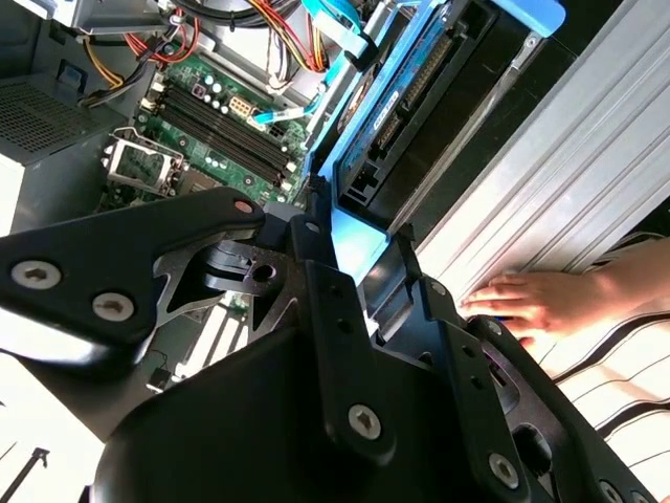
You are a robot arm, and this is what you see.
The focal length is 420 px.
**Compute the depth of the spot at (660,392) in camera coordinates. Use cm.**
52.2 centimeters from the camera.

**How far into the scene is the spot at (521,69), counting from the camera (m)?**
About 0.226 meters from the camera.

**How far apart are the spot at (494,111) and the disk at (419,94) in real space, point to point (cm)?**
roughly 12.8 centimeters

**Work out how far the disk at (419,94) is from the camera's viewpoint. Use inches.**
It's 5.1 inches away.

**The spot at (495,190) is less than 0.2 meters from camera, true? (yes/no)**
no

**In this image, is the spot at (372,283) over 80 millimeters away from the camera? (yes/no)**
yes

